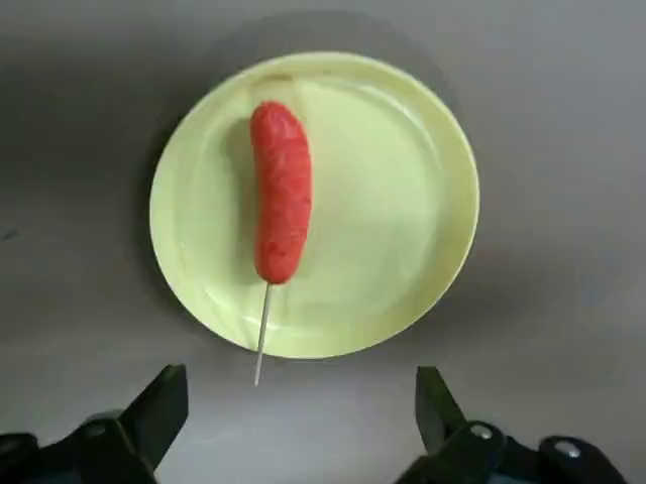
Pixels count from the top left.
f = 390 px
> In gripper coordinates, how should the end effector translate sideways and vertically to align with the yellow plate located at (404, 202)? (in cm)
right by 5.5 cm / up by 6.7 cm
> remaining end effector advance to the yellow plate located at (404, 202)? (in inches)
3.5 in
